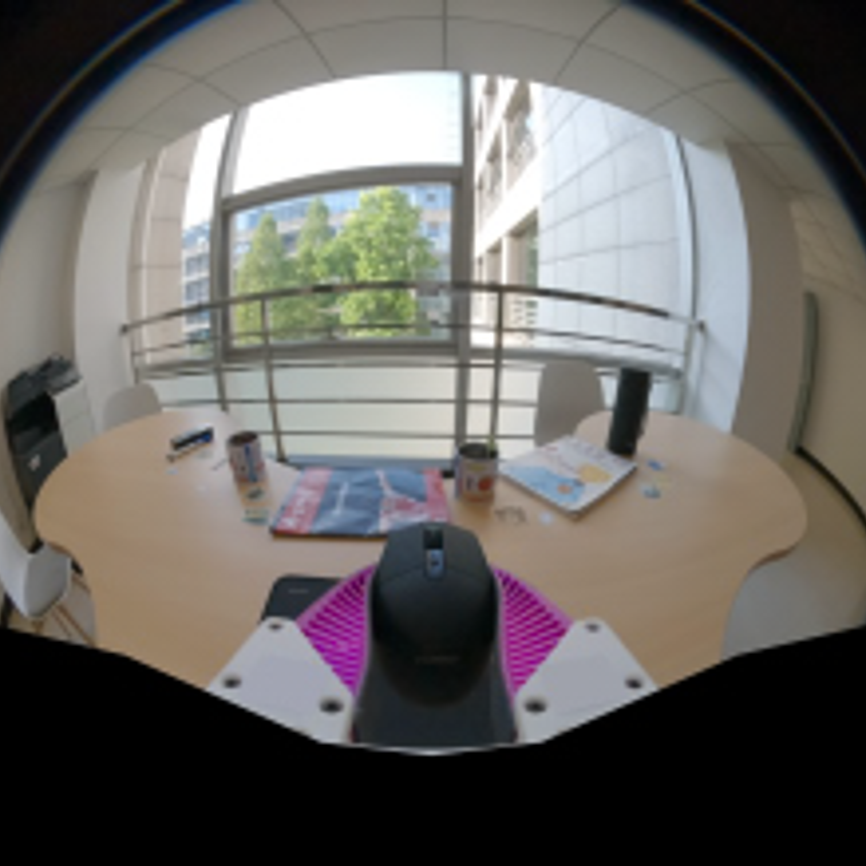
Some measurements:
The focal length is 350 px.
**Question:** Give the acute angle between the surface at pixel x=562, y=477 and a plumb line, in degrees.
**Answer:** Approx. 89 degrees

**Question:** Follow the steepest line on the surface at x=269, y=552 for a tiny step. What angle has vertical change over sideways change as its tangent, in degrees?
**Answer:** Approx. 0 degrees

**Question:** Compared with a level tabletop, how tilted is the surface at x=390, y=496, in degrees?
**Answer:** Approx. 0 degrees

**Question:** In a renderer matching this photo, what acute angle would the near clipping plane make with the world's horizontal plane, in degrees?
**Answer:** Approx. 66 degrees

